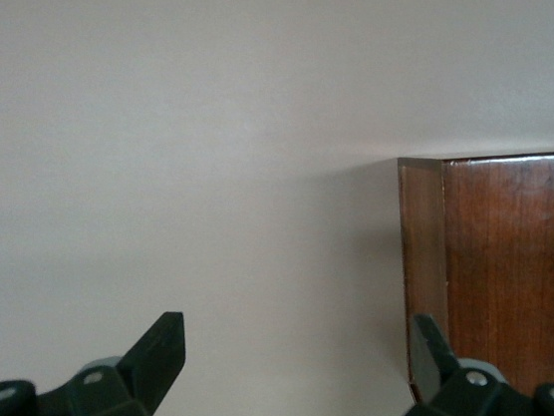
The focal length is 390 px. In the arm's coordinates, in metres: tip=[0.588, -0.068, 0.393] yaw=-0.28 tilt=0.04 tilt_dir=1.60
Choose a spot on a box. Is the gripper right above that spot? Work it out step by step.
Box: pixel (538, 273)
Going straight down, the gripper lands at: (318, 217)
Offset right in the picture ≈ 0.206 m
Offset up in the picture ≈ -0.030 m
Picture right, in the arm's axes = (cos(yaw), sin(yaw)) = (cos(-0.28), sin(-0.28)) = (0.961, -0.276)
Picture up, in the arm's axes = (-sin(yaw), cos(yaw)) = (0.276, 0.961)
Move = offset right · picture right + offset up · picture up = 0.206 · (0.961, -0.276) + (-0.030) · (0.276, 0.961) = (0.190, -0.086) m
New position = tip + move = (0.588, -0.068) + (0.190, -0.086) = (0.778, -0.154) m
Distance to move = √(0.190² + (-0.086)²) = 0.209 m
Lined up (within 0.02 m)? 0.209 ≥ 0.02, so no
